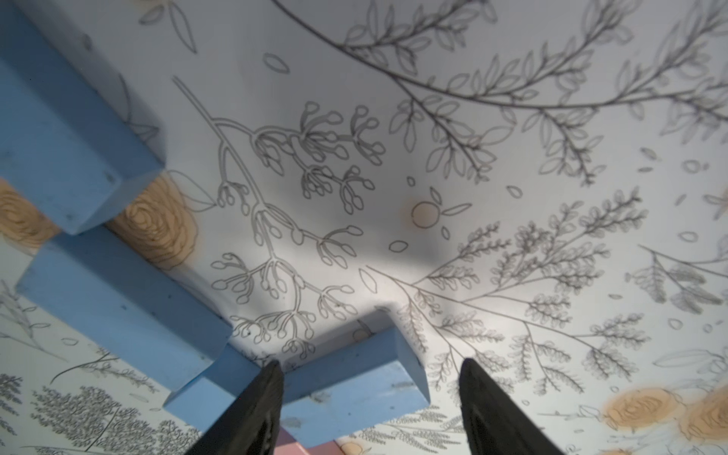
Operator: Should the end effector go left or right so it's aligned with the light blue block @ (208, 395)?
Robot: Left, as far as I can tell.
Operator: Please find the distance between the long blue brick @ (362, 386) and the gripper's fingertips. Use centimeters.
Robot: It's 0.6 cm.
